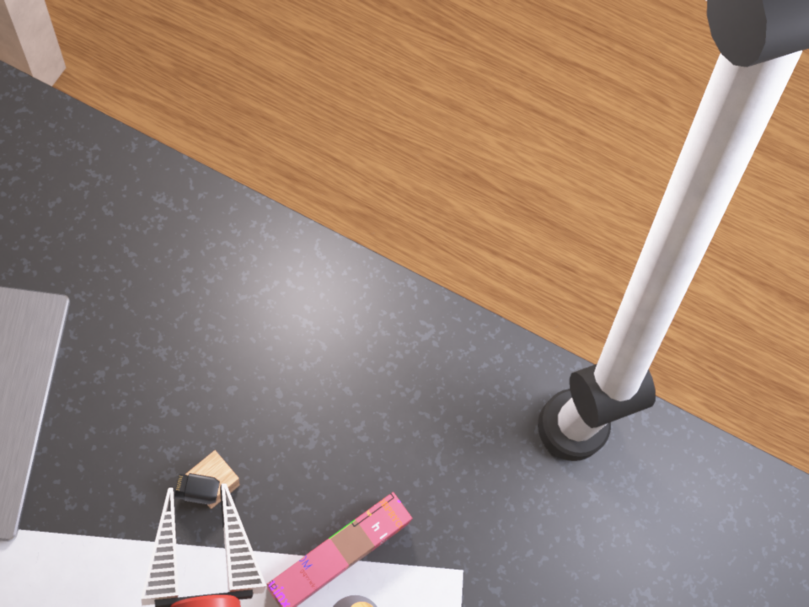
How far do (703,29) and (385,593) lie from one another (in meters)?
1.882

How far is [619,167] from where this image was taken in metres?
2.491

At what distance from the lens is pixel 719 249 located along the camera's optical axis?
8.022 feet

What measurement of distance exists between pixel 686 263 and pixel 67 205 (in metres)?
0.828

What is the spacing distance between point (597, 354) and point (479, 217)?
15.85 inches

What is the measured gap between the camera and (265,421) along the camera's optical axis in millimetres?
1329

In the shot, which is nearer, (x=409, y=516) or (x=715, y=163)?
(x=715, y=163)

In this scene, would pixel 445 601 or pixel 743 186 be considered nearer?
pixel 445 601

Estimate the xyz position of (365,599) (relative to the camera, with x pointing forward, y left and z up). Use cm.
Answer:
(112.3, 4.1, -31.0)

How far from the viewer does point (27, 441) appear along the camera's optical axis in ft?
4.180

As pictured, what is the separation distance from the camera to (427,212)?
2.392m

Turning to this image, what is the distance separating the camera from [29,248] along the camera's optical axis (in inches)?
53.98

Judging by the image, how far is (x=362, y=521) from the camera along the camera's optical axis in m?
1.254

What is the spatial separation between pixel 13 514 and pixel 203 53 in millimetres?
1473

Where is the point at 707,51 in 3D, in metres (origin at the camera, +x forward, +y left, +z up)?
(2.635, -0.744, 0.620)

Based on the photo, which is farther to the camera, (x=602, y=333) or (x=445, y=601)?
(x=602, y=333)

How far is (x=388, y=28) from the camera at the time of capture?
2550 millimetres

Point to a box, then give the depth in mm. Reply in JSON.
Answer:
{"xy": [339, 552], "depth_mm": 1239}
